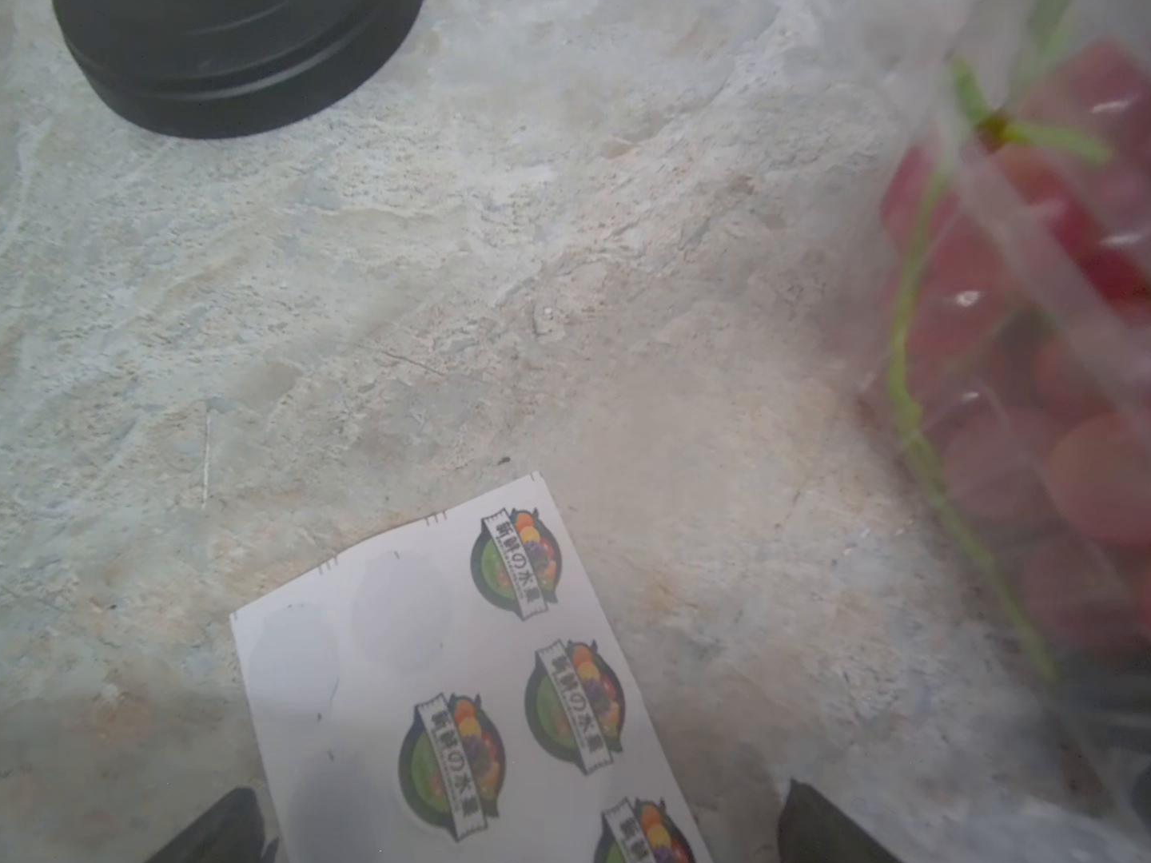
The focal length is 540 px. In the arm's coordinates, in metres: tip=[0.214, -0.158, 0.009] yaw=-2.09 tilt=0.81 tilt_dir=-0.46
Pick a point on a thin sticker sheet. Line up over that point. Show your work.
Thin sticker sheet: pixel (441, 662)
Where the gripper would land: (524, 798)
Gap right in the image ≈ -0.017 m
Gap up in the image ≈ 0.024 m
Image right, in the arm's axes = (cos(yaw), sin(yaw)) = (cos(-2.09), sin(-2.09)) = (-0.496, -0.868)
Image up, in the arm's axes = (-sin(yaw), cos(yaw)) = (0.868, -0.496)
Move = gap right · image right + gap up · image up = -0.017 · (-0.496, -0.868) + 0.024 · (0.868, -0.496) = (0.029, 0.003) m
Goal = tip + move = (0.214, -0.158) + (0.029, 0.003) = (0.243, -0.155) m
Distance to move = √(0.029² + 0.003²) = 0.029 m
Already lined up (within 0.02 m)? 0.029 ≥ 0.02, so no
